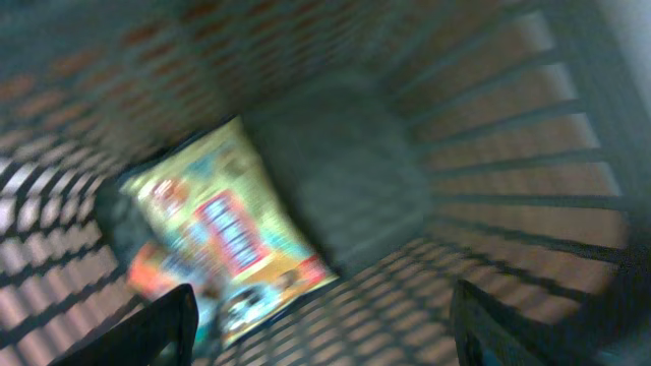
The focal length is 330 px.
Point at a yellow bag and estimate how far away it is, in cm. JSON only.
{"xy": [204, 194], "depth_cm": 35.1}
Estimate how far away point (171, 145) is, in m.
0.356
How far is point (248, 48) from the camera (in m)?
0.244
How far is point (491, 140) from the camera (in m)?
0.283
